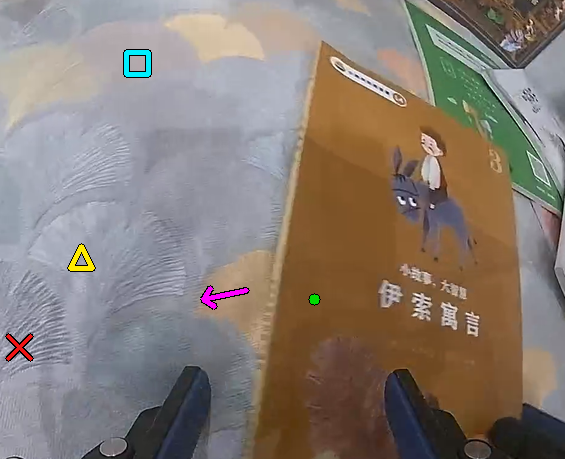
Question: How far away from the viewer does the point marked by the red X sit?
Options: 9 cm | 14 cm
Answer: 9 cm

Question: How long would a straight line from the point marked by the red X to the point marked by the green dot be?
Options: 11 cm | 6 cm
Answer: 11 cm

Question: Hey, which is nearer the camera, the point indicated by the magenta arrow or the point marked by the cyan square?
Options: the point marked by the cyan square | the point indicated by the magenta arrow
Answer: the point indicated by the magenta arrow

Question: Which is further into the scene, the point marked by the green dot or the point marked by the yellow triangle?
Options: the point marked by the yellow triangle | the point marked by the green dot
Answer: the point marked by the green dot

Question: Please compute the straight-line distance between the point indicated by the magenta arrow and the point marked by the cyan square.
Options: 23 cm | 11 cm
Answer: 11 cm

